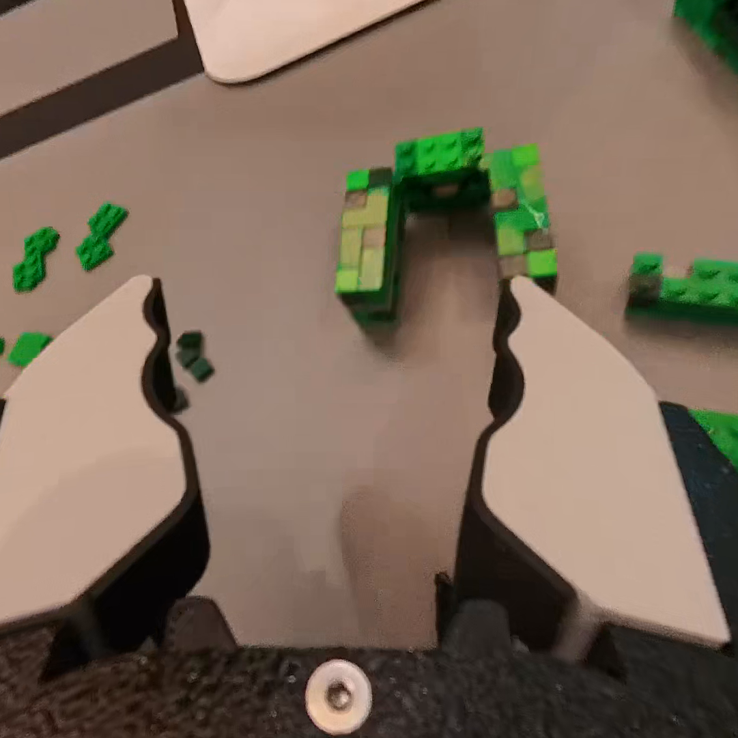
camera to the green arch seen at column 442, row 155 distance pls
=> 191 mm
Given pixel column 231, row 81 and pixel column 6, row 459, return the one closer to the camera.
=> pixel column 6, row 459
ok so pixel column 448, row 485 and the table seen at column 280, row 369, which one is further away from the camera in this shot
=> the table seen at column 280, row 369
